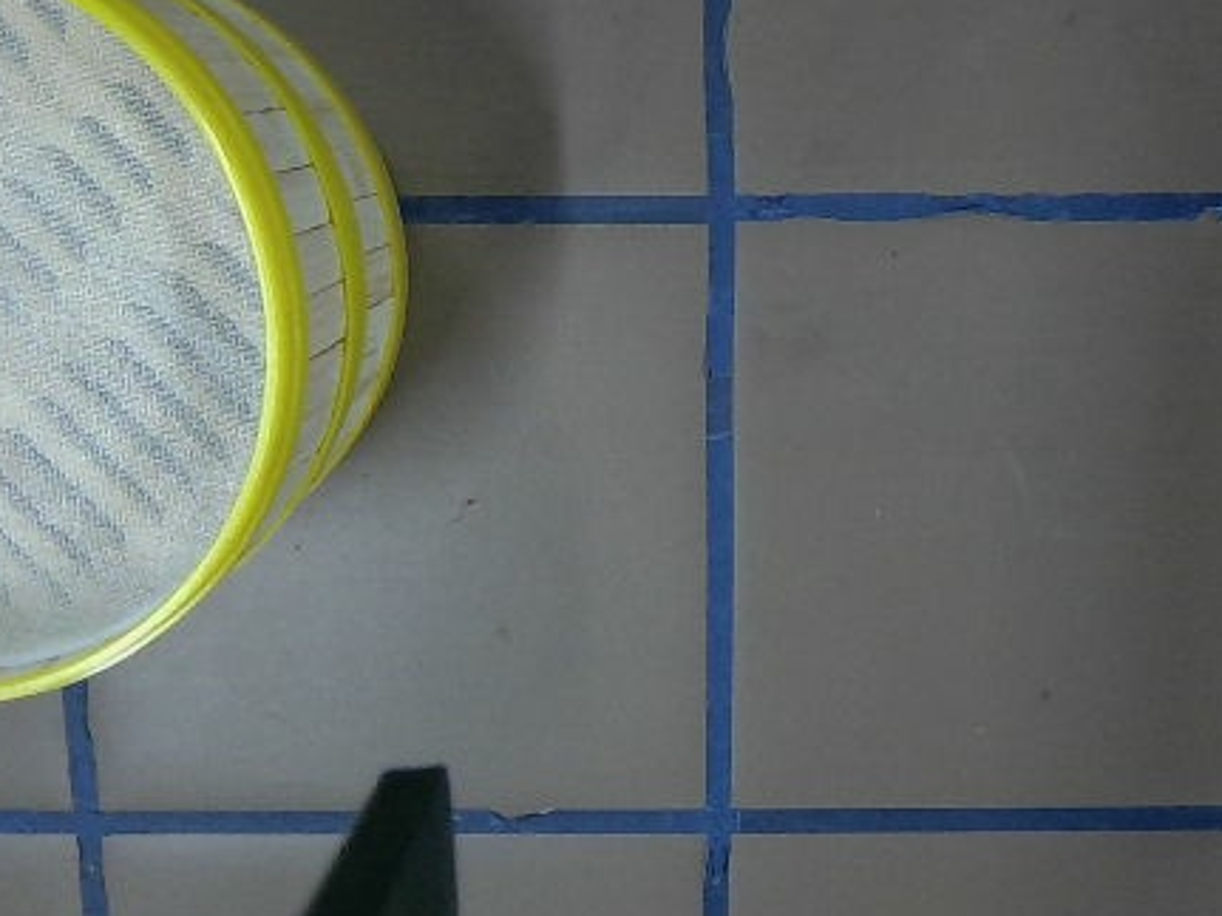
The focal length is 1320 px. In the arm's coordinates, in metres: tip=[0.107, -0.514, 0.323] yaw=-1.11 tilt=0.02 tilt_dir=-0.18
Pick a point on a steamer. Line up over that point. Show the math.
Steamer: pixel (259, 398)
Where the gripper would land: (771, 387)
Gap right in the picture ~ -0.153 m
Gap up in the picture ~ 0.015 m
Picture right, in the arm's axes = (cos(yaw), sin(yaw)) = (cos(-1.11), sin(-1.11)) = (0.445, -0.896)
Picture up, in the arm's axes = (-sin(yaw), cos(yaw)) = (0.896, 0.445)
Move = gap right * picture right + gap up * picture up = -0.153 * (0.445, -0.896) + 0.015 * (0.896, 0.445) = (-0.055, 0.144) m
Goal = tip + move = (0.107, -0.514) + (-0.055, 0.144) = (0.052, -0.370) m
Length of the move = sqrt((-0.055)**2 + 0.144**2) = 0.154 m
Lined up to begin with (within 0.02 m)? 0.154 >= 0.02, so no
